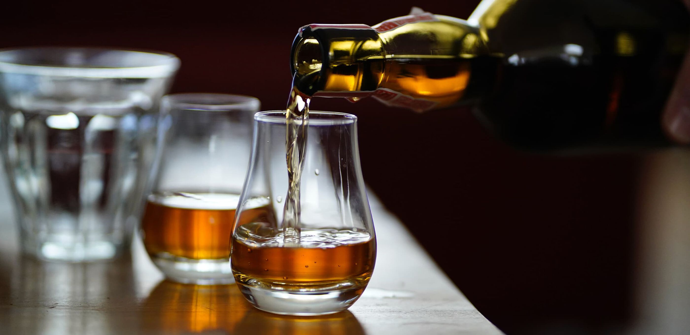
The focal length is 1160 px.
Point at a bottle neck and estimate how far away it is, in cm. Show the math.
Position in the image: (393, 60)
Opposite edges: (291, 60), (495, 63)
Size in the image = √((495 - 291)² + (63 - 60)²) = 204 px
Actual size ≈ 9.9 cm
Distance from the camera = focal length × actual size / size in the image = 1160 × 9.9 / 204 = 56.3 cm
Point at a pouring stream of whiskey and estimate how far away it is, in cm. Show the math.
Position in the image: (294, 159)
Opposite edges: (290, 244), (298, 74)
Size in the image = √((298 - 290)² + (244 - 74)²) = 170 px
Actual size ≈ 7.5 cm
Distance from the camera = focal length × actual size / size in the image = 1160 × 7.5 / 170 = 51.2 cm
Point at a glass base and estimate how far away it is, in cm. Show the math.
Position in the image: (301, 297)
Opposite edges: (244, 295), (359, 297)
Size in the image = √((359 - 244)² + (297 - 295)²) = 115 px
Actual size ≈ 5.0 cm
Distance from the camera = focal length × actual size / size in the image = 1160 × 5.0 / 115 = 50.4 cm
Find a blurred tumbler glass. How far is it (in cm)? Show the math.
Position in the image: (197, 184)
Opposite edges: (182, 282), (212, 93)
Size in the image = √((212 - 182)² + (282 - 93)²) = 191 px
Actual size ≈ 9.4 cm
Distance from the camera = focal length × actual size / size in the image = 1160 × 9.4 / 191 = 57.1 cm
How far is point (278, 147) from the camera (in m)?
0.517
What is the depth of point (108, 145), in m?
0.604
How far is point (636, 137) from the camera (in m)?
0.667
